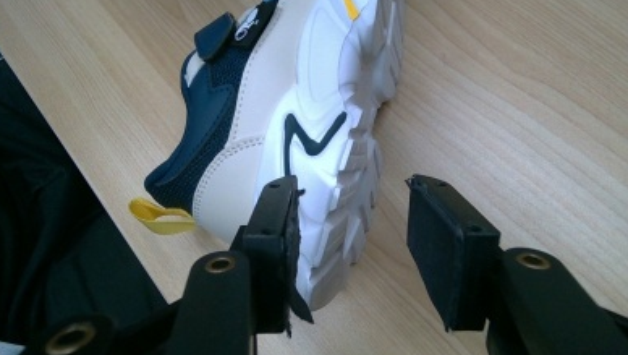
<question>Does the spot at pixel x=350, y=195 sit beyond the 7.4 inches mark from the camera? Answer yes or no.</question>
<answer>no</answer>
<question>Does the spot at pixel x=143, y=85 sit beyond the 5 inches mark from the camera? Answer yes or no.</question>
<answer>yes</answer>
<question>Does the spot at pixel x=41, y=315 sit beyond the 30 inches mark from the camera? Answer yes or no.</question>
<answer>no</answer>
<question>Does the spot at pixel x=473, y=292 sit beyond the 2 inches mark from the camera? Answer yes or no.</question>
<answer>yes</answer>
<question>Does the spot at pixel x=455, y=151 sit beyond the 3 inches mark from the camera? Answer yes or no.</question>
<answer>yes</answer>
